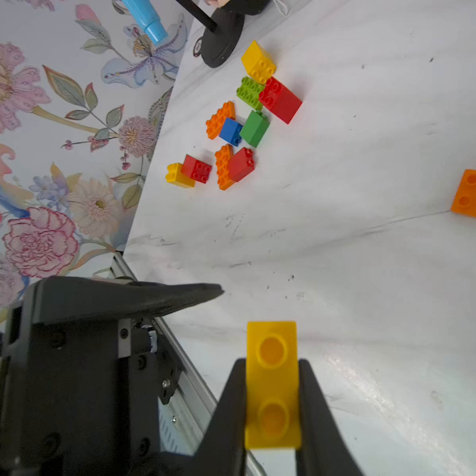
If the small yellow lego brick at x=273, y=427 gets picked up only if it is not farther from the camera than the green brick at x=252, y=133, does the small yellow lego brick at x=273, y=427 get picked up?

Yes.

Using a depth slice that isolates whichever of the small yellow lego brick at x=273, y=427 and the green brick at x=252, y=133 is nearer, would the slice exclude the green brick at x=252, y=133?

Yes.

